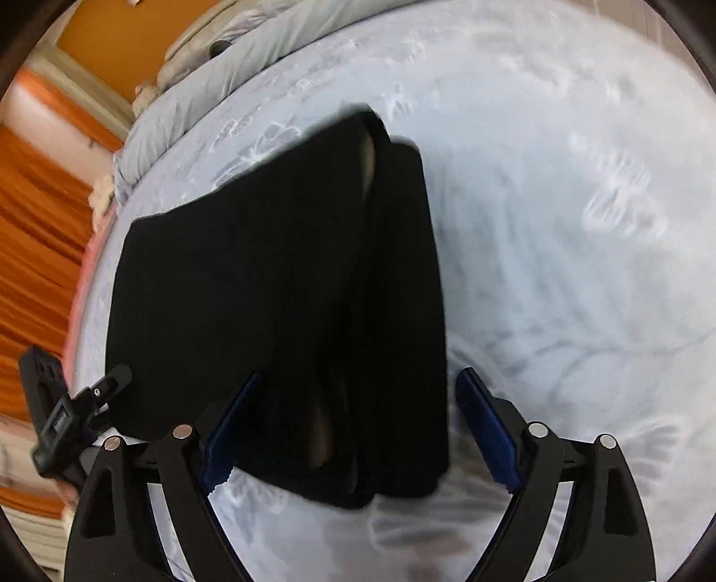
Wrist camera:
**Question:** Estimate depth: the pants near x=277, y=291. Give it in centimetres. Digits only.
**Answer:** 14.1

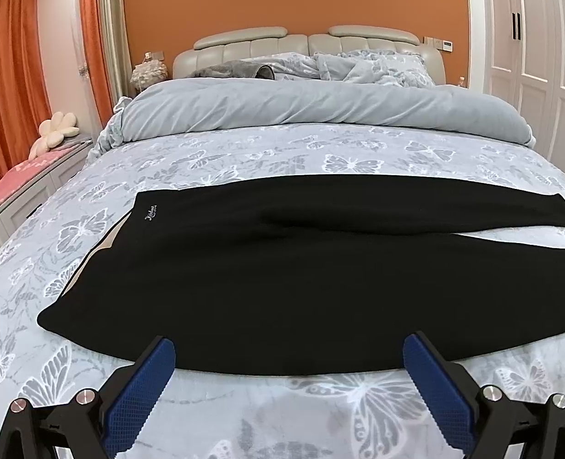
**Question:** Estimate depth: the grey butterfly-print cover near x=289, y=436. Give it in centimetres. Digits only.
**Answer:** 16.5

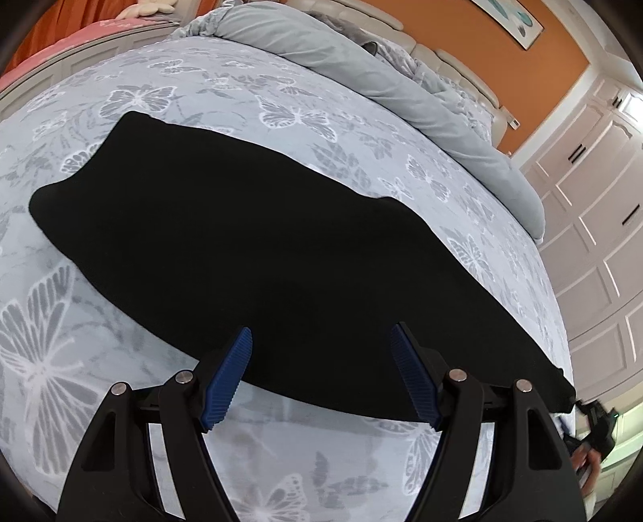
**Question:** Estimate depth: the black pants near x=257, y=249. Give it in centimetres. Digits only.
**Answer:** 18.3

